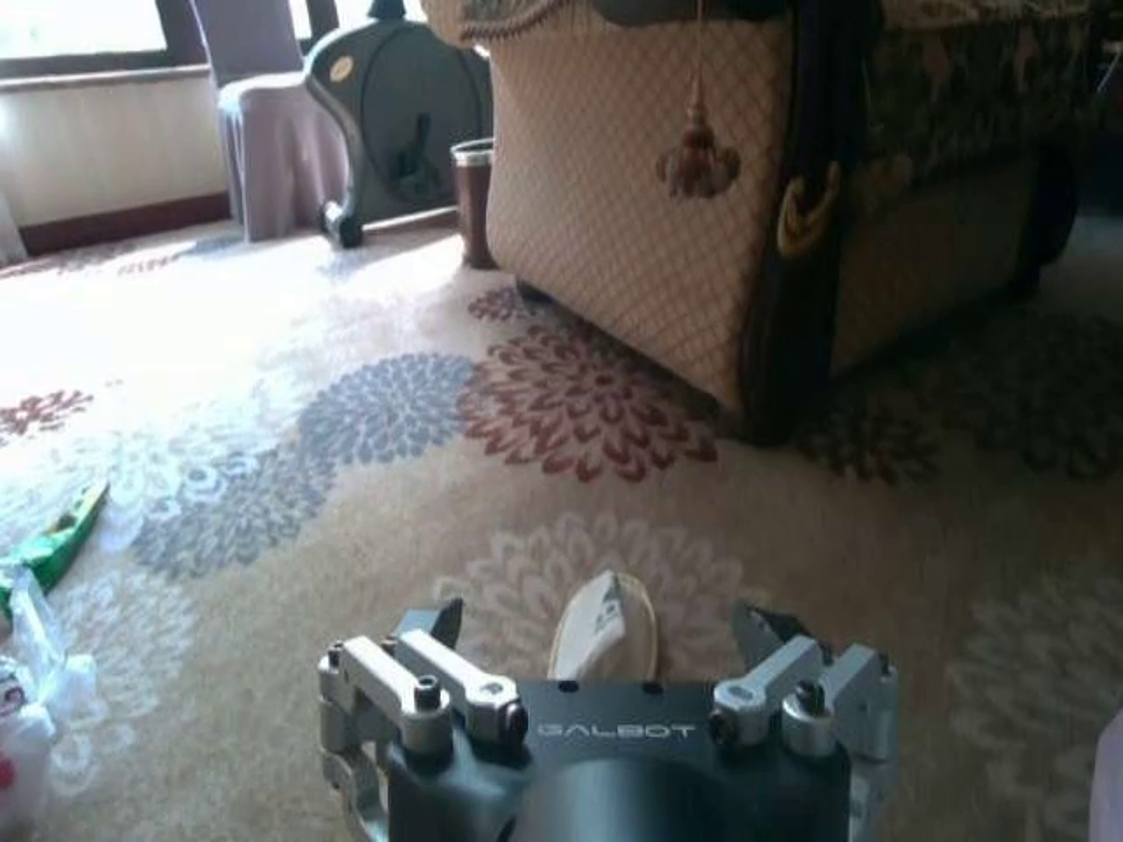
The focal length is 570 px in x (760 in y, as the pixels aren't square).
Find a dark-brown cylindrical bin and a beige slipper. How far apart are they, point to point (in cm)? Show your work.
Dark-brown cylindrical bin: pixel (474, 156), depth: about 158.2 cm
Beige slipper: pixel (606, 641), depth: about 55.5 cm
Difference across the image: about 77.8 cm
Depth difference = 158.2 - 55.5 = 102.7 cm
Straight-line distance = sqrt(difference across the image^2 + depth difference^2) = sqrt(77.8^2 + 102.7^2) = 128.8 cm
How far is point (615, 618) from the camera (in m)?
0.572
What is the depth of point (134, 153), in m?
2.398
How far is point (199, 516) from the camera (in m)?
0.851
